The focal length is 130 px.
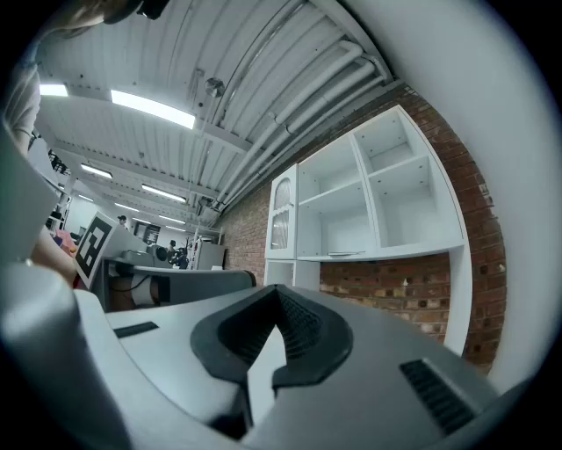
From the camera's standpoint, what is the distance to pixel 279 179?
1.017 meters

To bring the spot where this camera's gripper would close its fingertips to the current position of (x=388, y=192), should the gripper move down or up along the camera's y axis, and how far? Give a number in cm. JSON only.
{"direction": "up", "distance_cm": 20.0}

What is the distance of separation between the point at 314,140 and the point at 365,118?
23.47 inches

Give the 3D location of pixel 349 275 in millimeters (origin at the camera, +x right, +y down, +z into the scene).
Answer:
(419, 324, 717)

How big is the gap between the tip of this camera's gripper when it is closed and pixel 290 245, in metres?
0.635

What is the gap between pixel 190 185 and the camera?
9.011 ft

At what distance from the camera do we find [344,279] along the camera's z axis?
28.83 inches

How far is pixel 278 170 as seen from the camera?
1.784m

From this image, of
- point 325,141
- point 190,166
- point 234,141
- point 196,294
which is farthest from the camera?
point 190,166

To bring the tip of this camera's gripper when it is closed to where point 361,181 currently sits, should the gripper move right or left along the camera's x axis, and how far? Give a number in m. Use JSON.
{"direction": "right", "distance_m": 0.359}

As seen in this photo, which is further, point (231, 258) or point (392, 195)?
point (231, 258)

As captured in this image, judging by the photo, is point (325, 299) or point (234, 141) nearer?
point (325, 299)

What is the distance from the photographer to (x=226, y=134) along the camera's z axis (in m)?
1.572

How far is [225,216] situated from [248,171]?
6.397 ft

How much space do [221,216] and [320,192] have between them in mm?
3467

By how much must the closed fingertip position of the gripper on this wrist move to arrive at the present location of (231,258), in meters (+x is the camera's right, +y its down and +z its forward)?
(-0.891, 0.632, 2.230)

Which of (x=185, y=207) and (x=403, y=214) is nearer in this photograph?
(x=403, y=214)

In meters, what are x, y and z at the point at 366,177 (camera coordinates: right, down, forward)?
(0.364, -0.184, 0.483)

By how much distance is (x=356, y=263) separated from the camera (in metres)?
0.702

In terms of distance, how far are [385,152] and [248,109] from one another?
61.66 inches

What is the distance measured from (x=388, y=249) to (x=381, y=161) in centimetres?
57.9

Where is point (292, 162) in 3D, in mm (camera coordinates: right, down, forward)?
(163, -746, 1567)

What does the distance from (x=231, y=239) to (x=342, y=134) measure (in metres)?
2.502

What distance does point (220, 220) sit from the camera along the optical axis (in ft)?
12.410

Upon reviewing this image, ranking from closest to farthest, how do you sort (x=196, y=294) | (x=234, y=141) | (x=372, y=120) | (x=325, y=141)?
(x=196, y=294) < (x=372, y=120) < (x=325, y=141) < (x=234, y=141)

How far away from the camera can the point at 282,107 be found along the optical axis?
4.203 ft

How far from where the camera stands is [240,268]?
1937 millimetres
